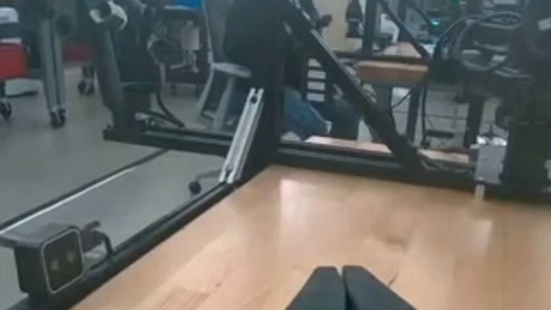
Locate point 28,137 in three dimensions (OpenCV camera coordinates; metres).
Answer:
(-1.708, -0.113, 3.904)

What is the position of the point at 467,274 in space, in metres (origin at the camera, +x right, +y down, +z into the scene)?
(0.181, 0.113, 0.508)

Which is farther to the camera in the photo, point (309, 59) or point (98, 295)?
point (309, 59)

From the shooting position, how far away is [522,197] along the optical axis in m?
0.709

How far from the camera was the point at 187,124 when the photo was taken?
0.913 m

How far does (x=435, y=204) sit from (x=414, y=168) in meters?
0.085

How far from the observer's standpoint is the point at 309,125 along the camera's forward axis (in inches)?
33.37

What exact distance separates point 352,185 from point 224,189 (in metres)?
0.172

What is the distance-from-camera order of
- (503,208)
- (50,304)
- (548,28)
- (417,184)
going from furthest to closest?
(417,184) → (503,208) → (548,28) → (50,304)

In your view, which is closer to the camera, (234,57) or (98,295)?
(98,295)

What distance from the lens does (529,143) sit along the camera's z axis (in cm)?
69.4

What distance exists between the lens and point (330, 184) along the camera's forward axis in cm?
74.7

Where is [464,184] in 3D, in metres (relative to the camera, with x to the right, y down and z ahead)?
(0.253, 0.039, 0.734)

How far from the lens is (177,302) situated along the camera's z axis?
448mm

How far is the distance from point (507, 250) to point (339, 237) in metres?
0.174

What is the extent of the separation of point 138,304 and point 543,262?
38.9 centimetres

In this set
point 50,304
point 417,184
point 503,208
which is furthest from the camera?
point 417,184

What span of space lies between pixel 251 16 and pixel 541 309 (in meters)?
0.539

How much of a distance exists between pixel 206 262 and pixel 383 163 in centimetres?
34.9

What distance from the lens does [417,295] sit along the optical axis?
18.53 inches

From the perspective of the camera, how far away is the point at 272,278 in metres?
0.491

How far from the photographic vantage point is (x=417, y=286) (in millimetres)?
484
